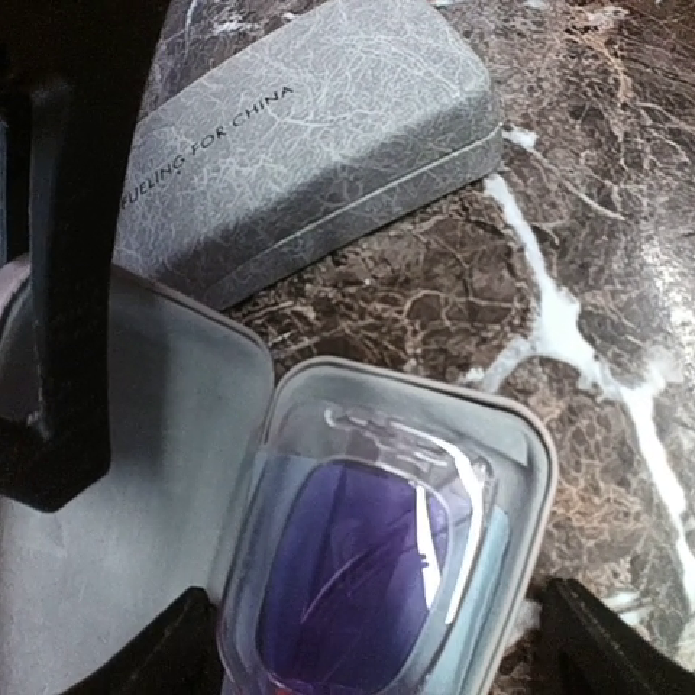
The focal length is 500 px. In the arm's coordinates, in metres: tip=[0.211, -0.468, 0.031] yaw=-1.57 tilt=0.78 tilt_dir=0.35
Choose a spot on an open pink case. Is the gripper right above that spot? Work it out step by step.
Open pink case: at (537, 442)
Going straight down, the gripper lands at: (386, 611)
Error right in the picture ~ 0.032 m
Error up in the picture ~ 0.036 m
Picture right, in the arm's axes = (cos(yaw), sin(yaw)) = (cos(-1.57), sin(-1.57)) = (0.001, -1.000)
Picture up, in the arm's axes = (-sin(yaw), cos(yaw)) = (1.000, 0.001)
Move = error right * picture right + error up * picture up = 0.032 * (0.001, -1.000) + 0.036 * (1.000, 0.001) = (0.036, -0.032) m
Goal = tip + move = (0.211, -0.468) + (0.036, -0.032) = (0.247, -0.500) m
Length of the move = sqrt(0.036**2 + (-0.032)**2) = 0.048 m
Lined up (within 0.02 m)? 0.048 >= 0.02, so no
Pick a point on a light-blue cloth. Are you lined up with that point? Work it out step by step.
Light-blue cloth: at (485, 556)
Going straight down, the gripper lands at: (386, 611)
Error right in the picture ~ 0.019 m
Error up in the picture ~ 0.011 m
Picture right, in the arm's axes = (cos(yaw), sin(yaw)) = (cos(-1.57), sin(-1.57)) = (0.001, -1.000)
Picture up, in the arm's axes = (-sin(yaw), cos(yaw)) = (1.000, 0.001)
Move = error right * picture right + error up * picture up = 0.019 * (0.001, -1.000) + 0.011 * (1.000, 0.001) = (0.011, -0.019) m
Goal = tip + move = (0.211, -0.468) + (0.011, -0.019) = (0.222, -0.487) m
Length of the move = sqrt(0.011**2 + (-0.019)**2) = 0.022 m
Lined up (within 0.02 m)? 0.022 >= 0.02, so no
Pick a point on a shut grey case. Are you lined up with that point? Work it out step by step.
Shut grey case: at (314, 138)
Going straight down, the gripper lands at: (386, 611)
Error right in the picture ~ -0.009 m
Error up in the picture ~ 0.105 m
Picture right, in the arm's axes = (cos(yaw), sin(yaw)) = (cos(-1.57), sin(-1.57)) = (0.001, -1.000)
Picture up, in the arm's axes = (-sin(yaw), cos(yaw)) = (1.000, 0.001)
Move = error right * picture right + error up * picture up = -0.009 * (0.001, -1.000) + 0.105 * (1.000, 0.001) = (0.105, 0.009) m
Goal = tip + move = (0.211, -0.468) + (0.105, 0.009) = (0.316, -0.459) m
Length of the move = sqrt(0.105**2 + 0.009**2) = 0.105 m
Lined up (within 0.02 m)? 0.105 >= 0.02, so no
